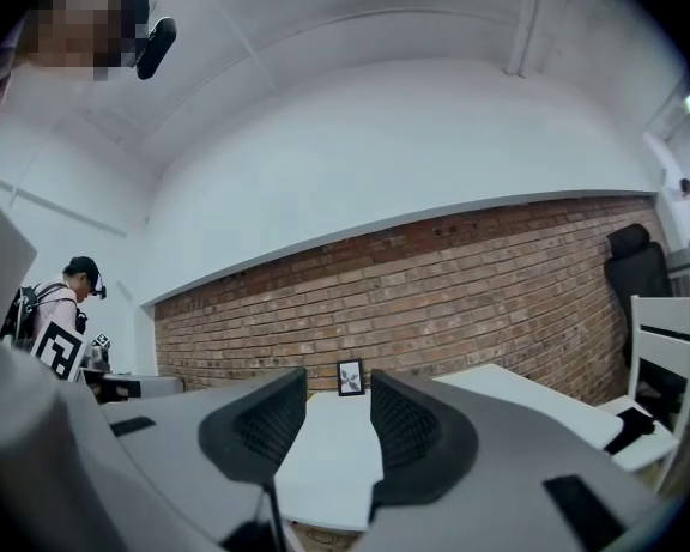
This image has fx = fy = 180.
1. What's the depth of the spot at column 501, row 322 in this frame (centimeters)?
About 62.9 cm
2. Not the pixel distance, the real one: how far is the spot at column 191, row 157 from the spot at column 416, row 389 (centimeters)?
About 247.1 cm
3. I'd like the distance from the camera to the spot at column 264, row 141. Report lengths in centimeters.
About 103.6 cm
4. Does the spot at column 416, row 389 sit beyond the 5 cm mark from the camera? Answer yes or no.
Yes
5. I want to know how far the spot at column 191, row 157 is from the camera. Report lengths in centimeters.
About 135.3 cm
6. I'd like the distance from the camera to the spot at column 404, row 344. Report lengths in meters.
About 0.711 m
